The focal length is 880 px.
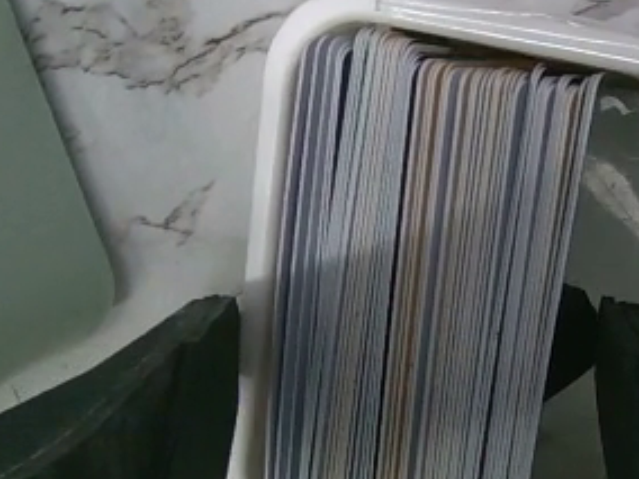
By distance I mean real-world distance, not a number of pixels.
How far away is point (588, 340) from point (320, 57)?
6.4 centimetres

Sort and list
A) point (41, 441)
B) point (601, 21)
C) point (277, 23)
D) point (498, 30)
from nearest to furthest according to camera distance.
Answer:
point (41, 441) < point (498, 30) < point (601, 21) < point (277, 23)

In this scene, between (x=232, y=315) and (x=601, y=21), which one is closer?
(x=232, y=315)

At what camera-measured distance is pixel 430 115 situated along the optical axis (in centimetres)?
13.0

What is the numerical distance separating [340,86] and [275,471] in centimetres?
6.7

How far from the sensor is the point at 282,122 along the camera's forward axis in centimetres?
14.2

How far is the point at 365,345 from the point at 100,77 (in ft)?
0.408

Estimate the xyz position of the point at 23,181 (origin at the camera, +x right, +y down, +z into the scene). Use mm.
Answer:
(-67, -14, 216)

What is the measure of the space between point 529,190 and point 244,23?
10.7 cm

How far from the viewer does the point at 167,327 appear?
0.433ft

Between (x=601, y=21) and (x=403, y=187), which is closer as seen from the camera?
(x=403, y=187)

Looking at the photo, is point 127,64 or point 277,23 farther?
point 127,64

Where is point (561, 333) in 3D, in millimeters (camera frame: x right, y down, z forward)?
(38, 15, 134)

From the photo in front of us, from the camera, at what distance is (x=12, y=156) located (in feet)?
0.708

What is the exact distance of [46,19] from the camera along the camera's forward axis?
0.238 metres

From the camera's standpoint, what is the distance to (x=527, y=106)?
124 mm

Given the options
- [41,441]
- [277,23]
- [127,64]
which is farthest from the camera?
[127,64]

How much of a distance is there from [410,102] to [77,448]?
0.068 metres

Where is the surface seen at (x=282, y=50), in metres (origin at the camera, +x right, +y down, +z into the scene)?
(-0.005, -0.030, 0.140)

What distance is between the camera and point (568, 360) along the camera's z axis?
0.139 m

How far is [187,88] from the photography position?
0.222 metres

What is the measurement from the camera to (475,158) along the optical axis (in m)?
0.129

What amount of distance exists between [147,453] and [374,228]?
1.96 inches
